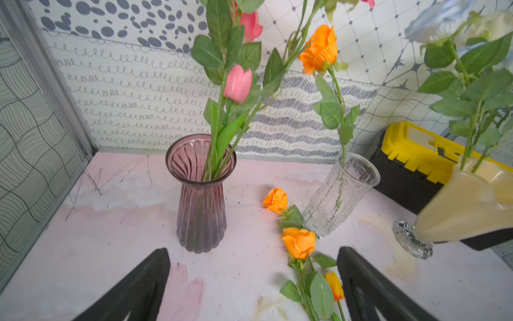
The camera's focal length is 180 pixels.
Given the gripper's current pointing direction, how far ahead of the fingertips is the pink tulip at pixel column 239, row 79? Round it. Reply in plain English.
In the gripper's forward direction, the gap from the tips to the pink tulip at pixel column 239, row 79 measures 18 centimeters.
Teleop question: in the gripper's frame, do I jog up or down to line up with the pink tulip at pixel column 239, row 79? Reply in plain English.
In the gripper's own frame, pointing straight at the pink tulip at pixel column 239, row 79 requires the gripper to move up.
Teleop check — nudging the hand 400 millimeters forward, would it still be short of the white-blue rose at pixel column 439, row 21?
no
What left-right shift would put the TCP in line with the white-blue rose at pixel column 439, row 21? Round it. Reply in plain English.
Lining my fingers up with the white-blue rose at pixel column 439, row 21 takes a sideways move of 26 centimeters to the right.
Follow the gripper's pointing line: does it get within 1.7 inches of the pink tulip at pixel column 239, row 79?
no
